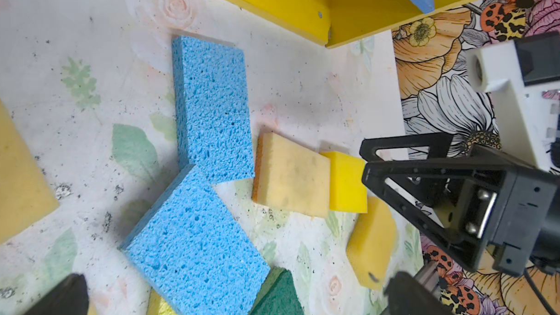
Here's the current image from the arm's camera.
Operator: If a hand at the photo's centre retreats from the light blue sponge at pixel column 193, row 254, does it go left or right?
Robot: Right
Operator: From the camera's view, can you rule out the small bright yellow sponge at pixel column 346, row 167 being to the right of the light blue sponge at pixel column 193, row 254?
Robot: No
